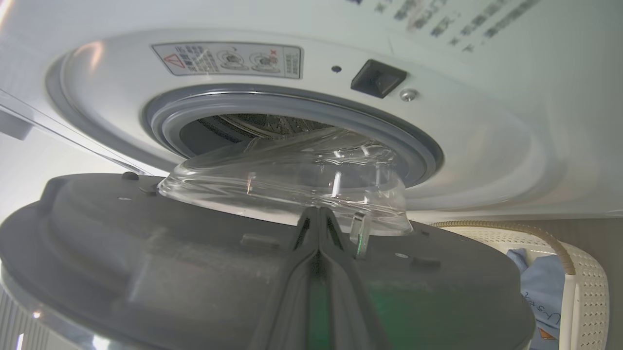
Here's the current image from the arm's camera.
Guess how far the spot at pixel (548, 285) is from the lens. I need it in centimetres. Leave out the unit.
33.4
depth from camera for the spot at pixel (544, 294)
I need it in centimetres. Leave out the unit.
33.0
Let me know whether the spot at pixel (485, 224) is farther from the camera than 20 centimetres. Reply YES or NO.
YES
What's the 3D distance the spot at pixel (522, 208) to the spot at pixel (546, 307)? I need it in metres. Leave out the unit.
0.169
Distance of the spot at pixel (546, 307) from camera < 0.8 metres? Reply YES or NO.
YES
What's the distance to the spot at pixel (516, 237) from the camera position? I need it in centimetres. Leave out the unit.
42.1
